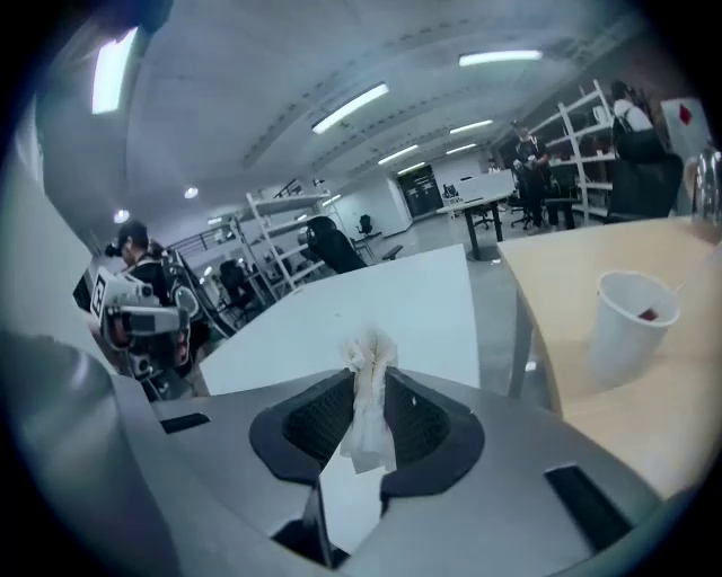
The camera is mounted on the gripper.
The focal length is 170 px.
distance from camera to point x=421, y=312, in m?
0.26 m
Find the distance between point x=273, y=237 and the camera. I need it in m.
2.69 m
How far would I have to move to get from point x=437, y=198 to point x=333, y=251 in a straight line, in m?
4.84 m
